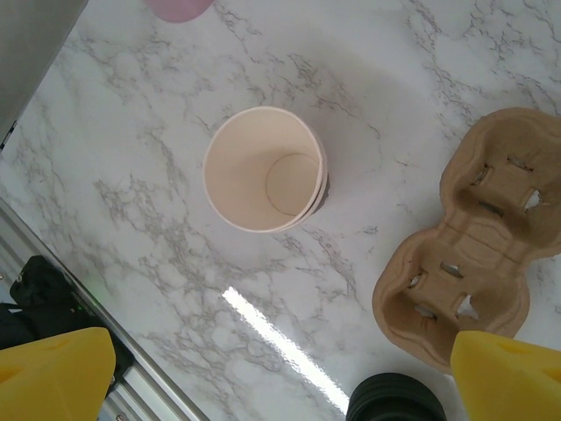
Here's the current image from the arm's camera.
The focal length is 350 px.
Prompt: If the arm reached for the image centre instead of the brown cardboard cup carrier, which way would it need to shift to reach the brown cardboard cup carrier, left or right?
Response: right

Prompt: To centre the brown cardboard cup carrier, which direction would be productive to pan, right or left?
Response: right

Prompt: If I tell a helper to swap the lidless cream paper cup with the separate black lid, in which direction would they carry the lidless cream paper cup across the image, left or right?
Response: right

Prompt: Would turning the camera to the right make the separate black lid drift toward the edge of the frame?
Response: no

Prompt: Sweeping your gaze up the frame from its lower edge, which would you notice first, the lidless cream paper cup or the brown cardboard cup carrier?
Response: the brown cardboard cup carrier

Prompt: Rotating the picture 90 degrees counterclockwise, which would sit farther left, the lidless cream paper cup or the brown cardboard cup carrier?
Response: the lidless cream paper cup

